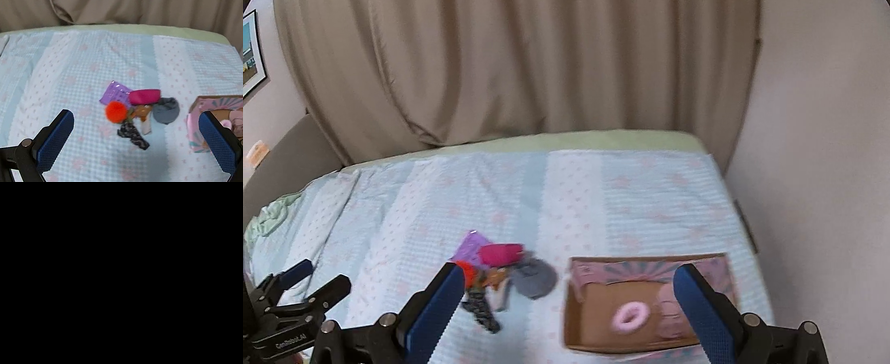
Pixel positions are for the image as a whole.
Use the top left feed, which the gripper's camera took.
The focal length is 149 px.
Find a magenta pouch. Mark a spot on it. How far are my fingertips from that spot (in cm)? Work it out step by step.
Where the fingertips would meet: pixel (135, 110), depth ≈ 13.1 cm
Magenta pouch: pixel (144, 96), depth ≈ 49.1 cm
Forward = object depth - fingertip depth = 49.1 - 13.1 = 36.0 cm
Right of the fingertips ≈ 2.8 cm
Down from the fingertips ≈ 4.6 cm
Straight-line distance = √(forward² + right² + down²) = √(36.0² + 2.8² + 4.6²) = 36.4 cm
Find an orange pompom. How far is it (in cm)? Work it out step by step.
Position in the image: (115, 112)
Opposite edges: (104, 112), (128, 112)
Span in pixels = 128 - 104 = 24 px
Real span ≈ 7.7 cm
Depth = focal length · real span / span in pixels = 149 · 7.7 / 24 = 47.8 cm
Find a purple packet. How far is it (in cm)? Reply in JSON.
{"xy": [114, 92], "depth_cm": 57.2}
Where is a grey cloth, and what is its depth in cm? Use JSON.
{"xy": [165, 113], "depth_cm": 46.8}
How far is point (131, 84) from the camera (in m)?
0.604
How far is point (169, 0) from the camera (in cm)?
79.6
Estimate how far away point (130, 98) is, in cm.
50.5
